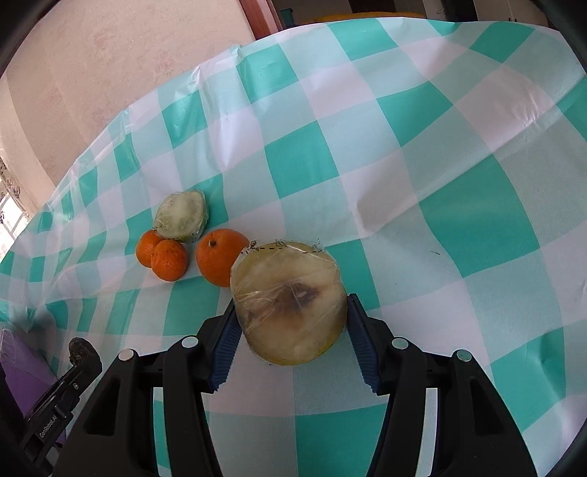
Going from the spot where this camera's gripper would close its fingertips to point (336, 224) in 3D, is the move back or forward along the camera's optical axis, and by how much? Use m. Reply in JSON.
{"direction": "forward", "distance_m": 0.046}

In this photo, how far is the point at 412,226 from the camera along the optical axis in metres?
0.13

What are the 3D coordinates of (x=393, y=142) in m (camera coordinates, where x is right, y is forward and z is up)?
(0.079, 0.158, 0.082)

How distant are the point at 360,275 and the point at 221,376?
0.10 metres

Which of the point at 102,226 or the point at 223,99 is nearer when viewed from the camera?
the point at 223,99

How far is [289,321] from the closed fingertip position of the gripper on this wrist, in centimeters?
3.3

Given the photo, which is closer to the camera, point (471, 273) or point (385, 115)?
point (471, 273)

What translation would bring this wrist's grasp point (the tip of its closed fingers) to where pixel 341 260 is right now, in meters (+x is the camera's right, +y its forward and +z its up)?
(0.032, 0.028, 0.025)

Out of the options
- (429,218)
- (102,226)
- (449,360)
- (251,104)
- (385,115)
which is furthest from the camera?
(102,226)

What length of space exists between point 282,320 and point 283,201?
124 millimetres

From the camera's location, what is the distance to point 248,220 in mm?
207

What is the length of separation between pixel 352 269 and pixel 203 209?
0.15 metres

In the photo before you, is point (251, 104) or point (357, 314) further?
point (251, 104)

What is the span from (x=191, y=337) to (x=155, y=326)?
127 millimetres

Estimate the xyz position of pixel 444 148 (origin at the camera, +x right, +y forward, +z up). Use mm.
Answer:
(96, 113, 62)

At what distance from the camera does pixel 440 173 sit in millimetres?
114

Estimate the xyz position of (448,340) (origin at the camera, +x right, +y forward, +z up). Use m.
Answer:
(0.086, 0.097, -0.054)

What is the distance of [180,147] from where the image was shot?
22.7cm

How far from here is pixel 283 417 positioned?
98 millimetres

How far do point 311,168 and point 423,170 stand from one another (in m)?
0.09

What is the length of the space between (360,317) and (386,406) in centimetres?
5.4

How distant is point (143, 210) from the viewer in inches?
9.87

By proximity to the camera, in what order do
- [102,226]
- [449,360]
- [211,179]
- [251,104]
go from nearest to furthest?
[449,360] < [251,104] < [211,179] < [102,226]

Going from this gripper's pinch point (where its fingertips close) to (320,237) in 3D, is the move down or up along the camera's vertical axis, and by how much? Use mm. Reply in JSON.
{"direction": "up", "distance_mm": 42}

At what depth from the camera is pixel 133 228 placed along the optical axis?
0.26m

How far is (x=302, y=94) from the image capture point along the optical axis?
7.37 inches

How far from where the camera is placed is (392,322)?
0.12 metres
